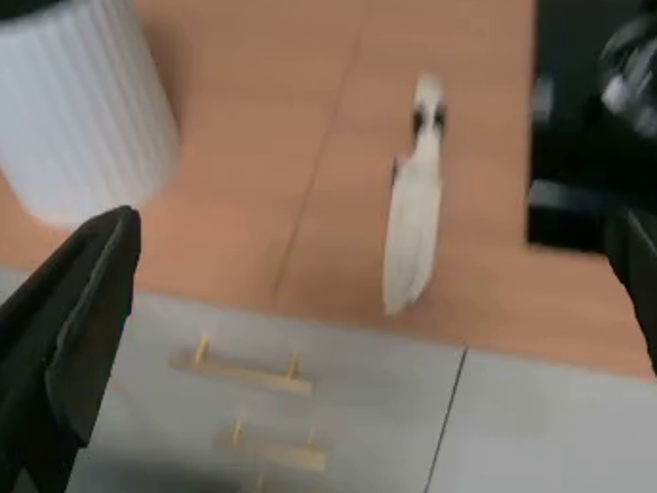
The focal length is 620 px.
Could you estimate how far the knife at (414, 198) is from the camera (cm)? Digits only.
53.7
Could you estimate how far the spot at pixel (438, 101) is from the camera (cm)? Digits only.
59.5
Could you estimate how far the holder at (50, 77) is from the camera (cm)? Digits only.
42.2
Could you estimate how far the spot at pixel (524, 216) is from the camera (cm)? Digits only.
53.8
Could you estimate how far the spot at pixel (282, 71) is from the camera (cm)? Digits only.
67.2
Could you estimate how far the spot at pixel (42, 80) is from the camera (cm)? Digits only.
42.1
